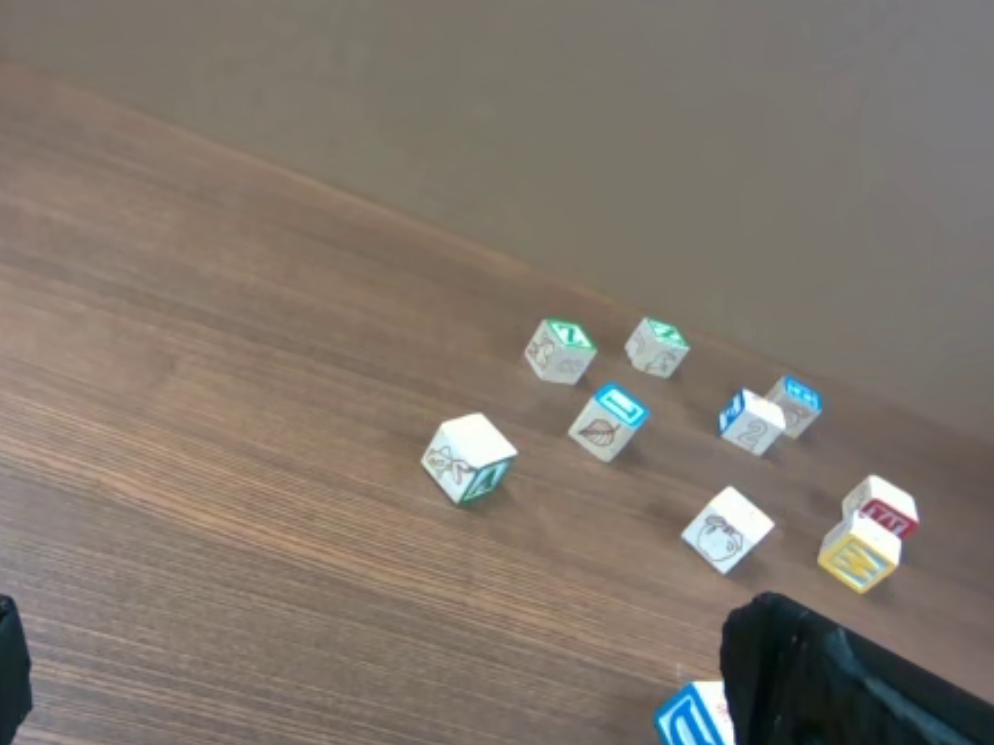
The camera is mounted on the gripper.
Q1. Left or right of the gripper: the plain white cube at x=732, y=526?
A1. Right, I think.

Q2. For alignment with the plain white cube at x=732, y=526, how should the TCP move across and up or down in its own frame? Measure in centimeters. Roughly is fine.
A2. The gripper should go 18 cm right and 17 cm down.

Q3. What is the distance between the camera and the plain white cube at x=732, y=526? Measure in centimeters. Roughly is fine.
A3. Roughly 39 cm from the viewpoint.

